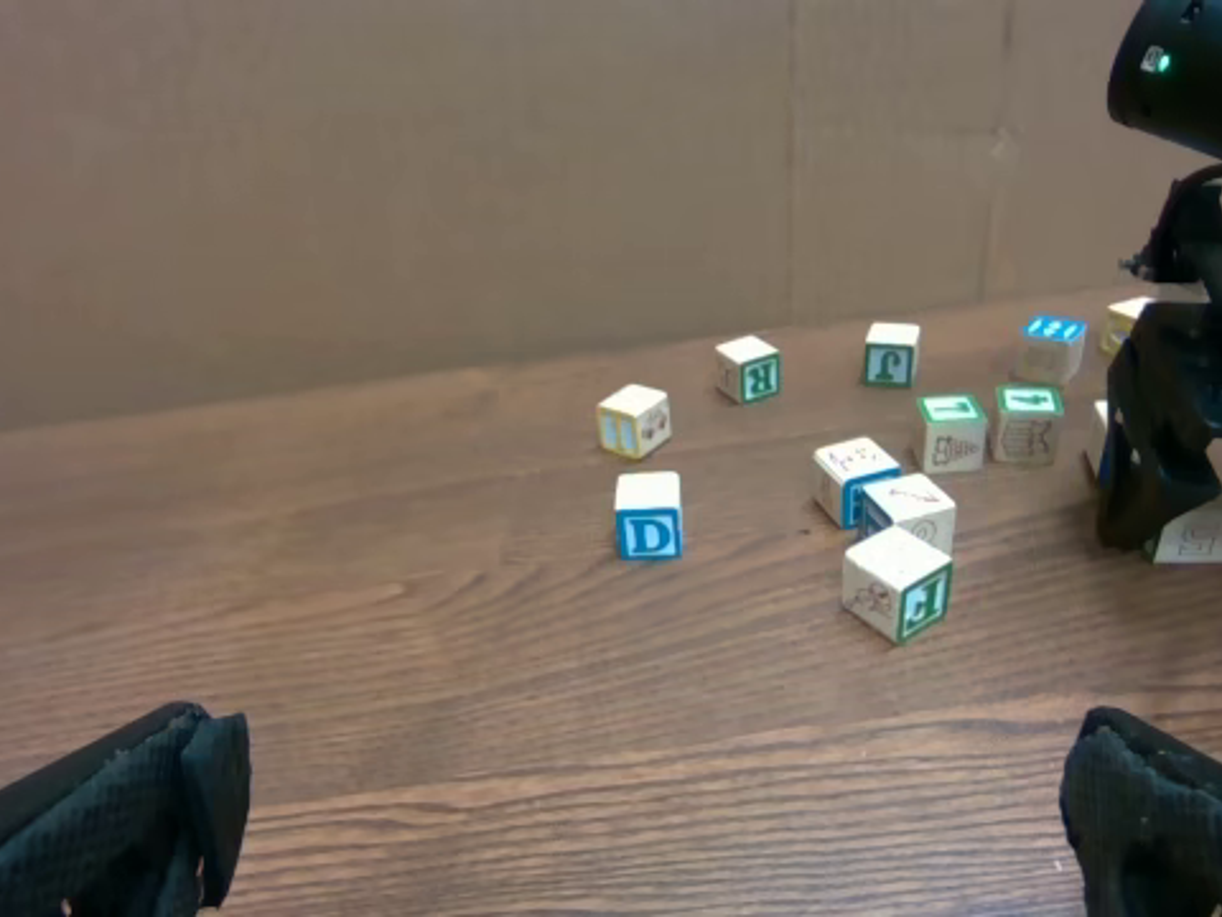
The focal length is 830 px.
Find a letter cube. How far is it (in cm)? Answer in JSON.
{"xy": [894, 569], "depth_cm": 32.5}
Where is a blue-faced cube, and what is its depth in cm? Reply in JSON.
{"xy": [856, 462], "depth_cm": 39.4}
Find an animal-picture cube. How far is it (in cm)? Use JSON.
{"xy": [635, 411], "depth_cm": 46.2}
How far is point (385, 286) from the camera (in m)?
0.612
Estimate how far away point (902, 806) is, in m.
0.266
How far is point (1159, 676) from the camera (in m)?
0.298
